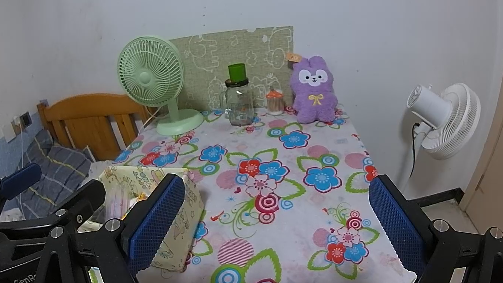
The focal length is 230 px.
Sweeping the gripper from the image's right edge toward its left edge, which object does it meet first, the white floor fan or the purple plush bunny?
the white floor fan
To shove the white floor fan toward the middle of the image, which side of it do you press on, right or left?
right
